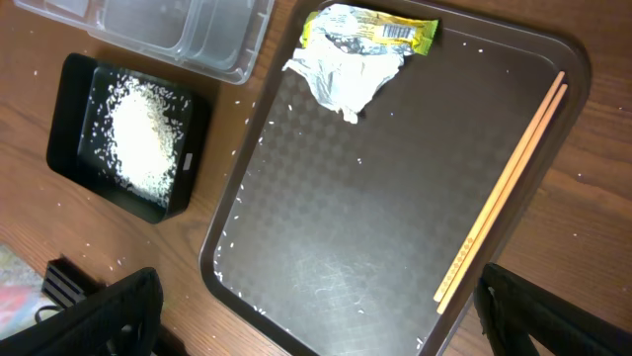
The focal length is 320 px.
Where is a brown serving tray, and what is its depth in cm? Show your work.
Location: (339, 231)
Edge pixels: (249, 127), (512, 228)
Span in pixels = sqrt((512 - 249)**2 + (228 - 127)**2) = 282 px
True span ~ 30.7 cm
Depth = focal length * true span / span in pixels = 320 * 30.7 / 282 = 34.8 cm
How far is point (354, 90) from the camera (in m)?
0.337
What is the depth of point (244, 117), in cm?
41.0
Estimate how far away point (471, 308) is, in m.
0.315
